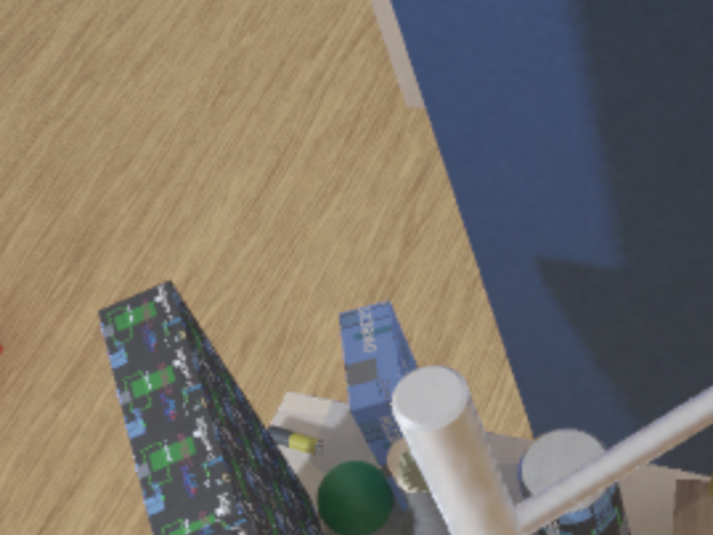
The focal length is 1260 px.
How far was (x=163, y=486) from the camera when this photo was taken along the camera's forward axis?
0.714m

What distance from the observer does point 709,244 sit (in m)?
1.278

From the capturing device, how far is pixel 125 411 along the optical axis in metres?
0.756

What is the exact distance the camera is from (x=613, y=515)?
2.779 feet

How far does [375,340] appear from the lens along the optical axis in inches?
34.10
